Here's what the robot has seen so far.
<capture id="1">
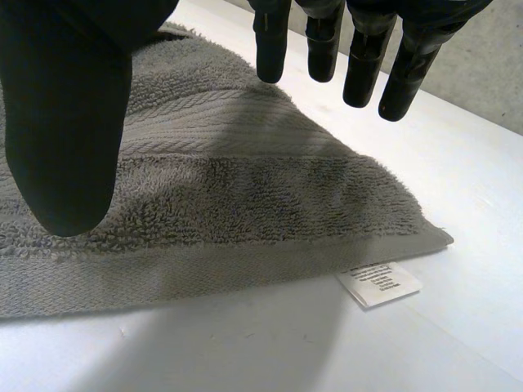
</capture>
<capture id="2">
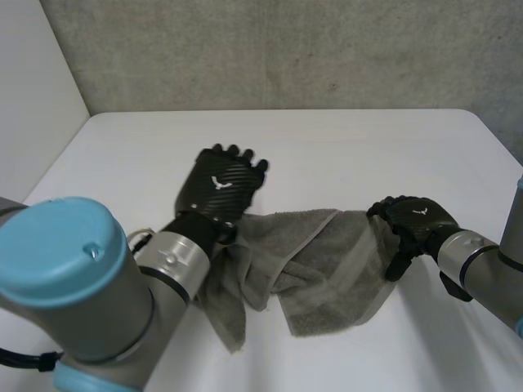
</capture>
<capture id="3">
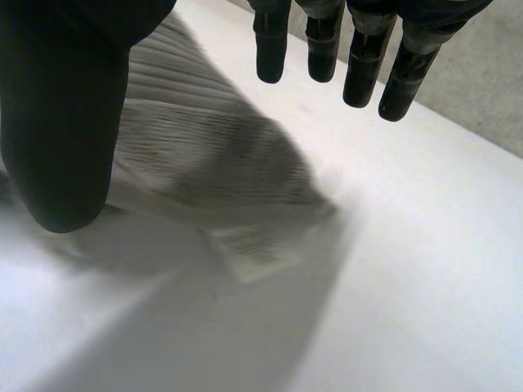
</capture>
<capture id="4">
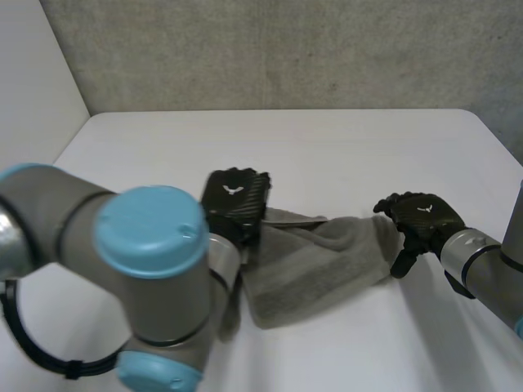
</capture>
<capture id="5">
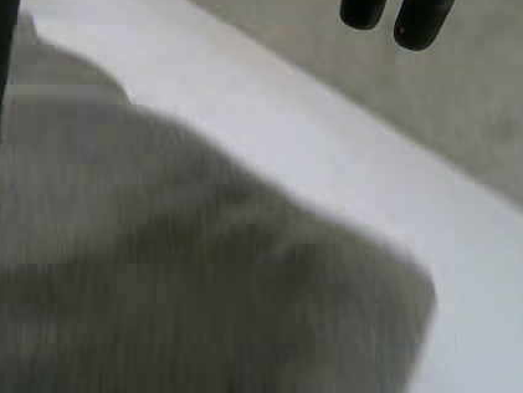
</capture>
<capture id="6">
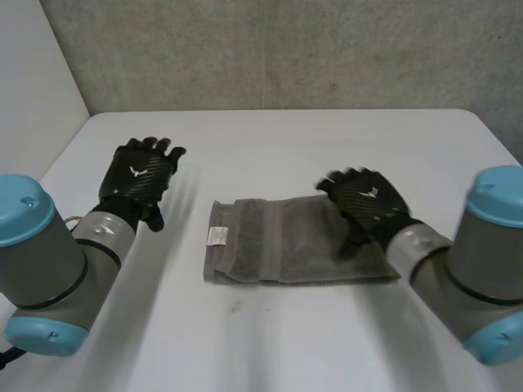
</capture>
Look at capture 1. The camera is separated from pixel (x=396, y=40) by fifty-eight centimetres.
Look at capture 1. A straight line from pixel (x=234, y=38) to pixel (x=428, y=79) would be thirty-six centimetres long.
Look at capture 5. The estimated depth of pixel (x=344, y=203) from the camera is thirty-nine centimetres.
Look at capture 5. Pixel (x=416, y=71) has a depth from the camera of sixty-four centimetres.
